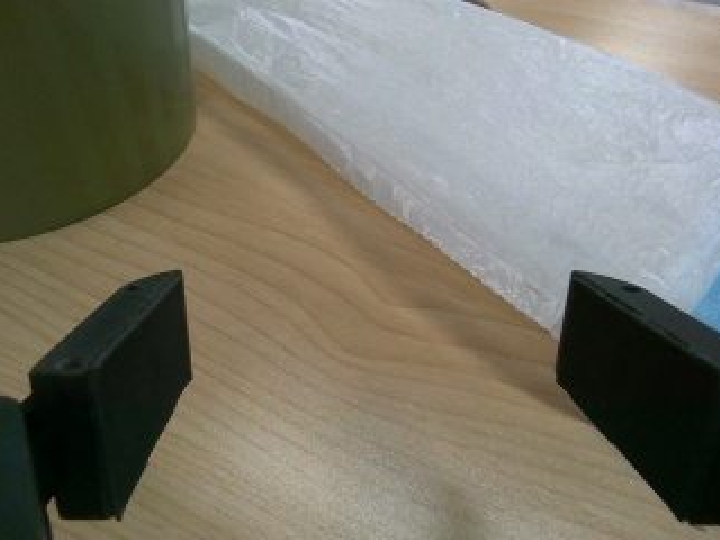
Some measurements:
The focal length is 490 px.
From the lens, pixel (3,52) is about 5.4 in away.
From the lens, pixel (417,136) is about 9.7 in away.
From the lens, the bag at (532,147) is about 9.7 in away.
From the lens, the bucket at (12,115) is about 5.9 in away.
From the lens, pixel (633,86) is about 11.5 in away.
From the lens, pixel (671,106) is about 11.0 in away.
